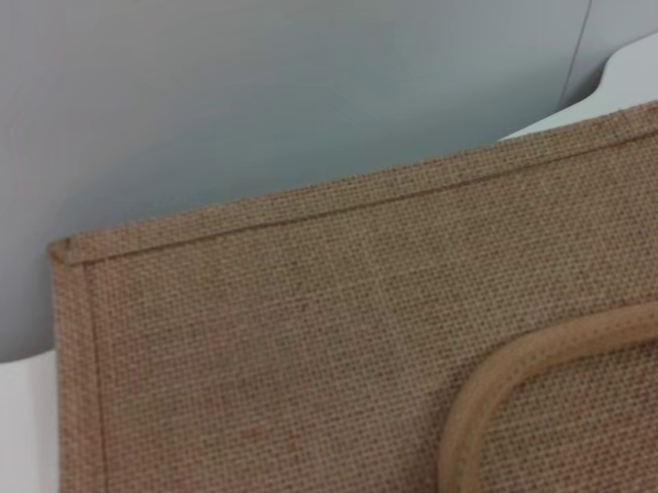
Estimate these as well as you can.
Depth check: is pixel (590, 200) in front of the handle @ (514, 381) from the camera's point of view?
no
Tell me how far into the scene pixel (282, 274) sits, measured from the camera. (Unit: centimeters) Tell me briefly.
Pixel (282, 274) has a depth from the camera of 23.3 centimeters.
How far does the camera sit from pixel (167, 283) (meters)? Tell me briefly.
In camera coordinates, pixel (167, 283) has a depth of 0.229 meters.
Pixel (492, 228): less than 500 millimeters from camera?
yes
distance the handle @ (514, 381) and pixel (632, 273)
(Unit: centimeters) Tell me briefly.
The real-world distance between the handle @ (514, 381) and pixel (632, 273) is approximately 6.6 centimeters.
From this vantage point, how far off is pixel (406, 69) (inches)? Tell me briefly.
Looking through the camera, pixel (406, 69) is about 10.3 inches away.
